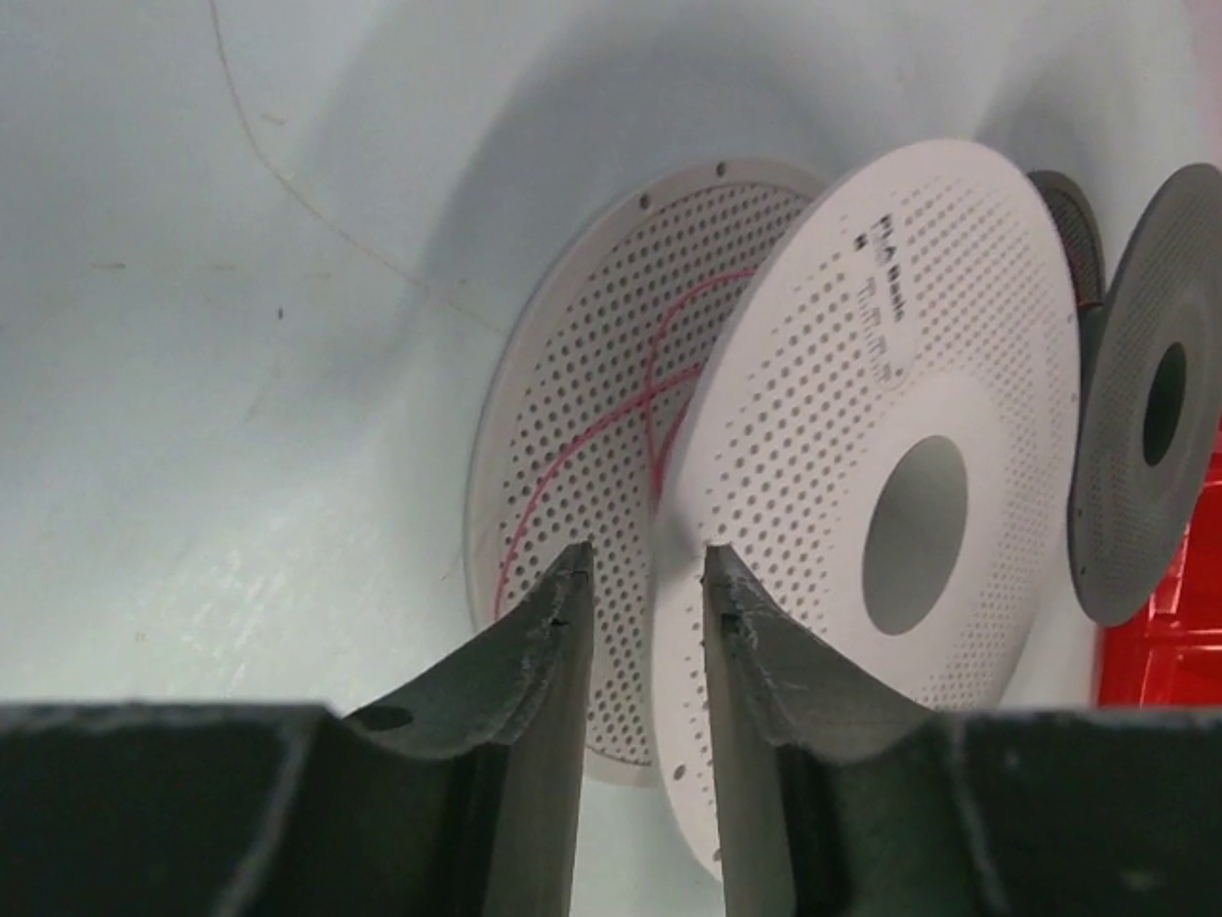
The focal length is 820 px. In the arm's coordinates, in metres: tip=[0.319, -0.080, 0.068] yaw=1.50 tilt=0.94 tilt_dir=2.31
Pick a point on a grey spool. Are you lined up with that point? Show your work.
Grey spool: pixel (1156, 339)
Going straight down, the gripper lands at: (650, 564)
Gap right in the picture ≈ 0.270 m
Gap up in the picture ≈ 0.022 m
Picture right, in the arm's axes = (cos(yaw), sin(yaw)) = (cos(1.50), sin(1.50)) = (0.071, 0.997)
Picture up, in the arm's axes = (-sin(yaw), cos(yaw)) = (-0.997, 0.071)
Move = gap right * picture right + gap up * picture up = 0.270 * (0.071, 0.997) + 0.022 * (-0.997, 0.071) = (-0.003, 0.271) m
Goal = tip + move = (0.319, -0.080) + (-0.003, 0.271) = (0.316, 0.191) m
Length of the move = sqrt((-0.003)^2 + 0.271^2) = 0.271 m
Lined up (within 0.02 m)? 0.271 >= 0.02, so no
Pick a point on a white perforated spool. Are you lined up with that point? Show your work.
White perforated spool: pixel (841, 377)
Going straight down, the gripper lands at: (650, 564)
Gap right in the picture ≈ 0.055 m
Gap up in the picture ≈ 0.029 m
Picture right, in the arm's axes = (cos(yaw), sin(yaw)) = (cos(1.50), sin(1.50)) = (0.071, 0.997)
Picture up, in the arm's axes = (-sin(yaw), cos(yaw)) = (-0.997, 0.071)
Move = gap right * picture right + gap up * picture up = 0.055 * (0.071, 0.997) + 0.029 * (-0.997, 0.071) = (-0.025, 0.057) m
Goal = tip + move = (0.319, -0.080) + (-0.025, 0.057) = (0.294, -0.023) m
Length of the move = sqrt((-0.025)^2 + 0.057^2) = 0.062 m
Lined up (within 0.02 m)? 0.062 >= 0.02, so no
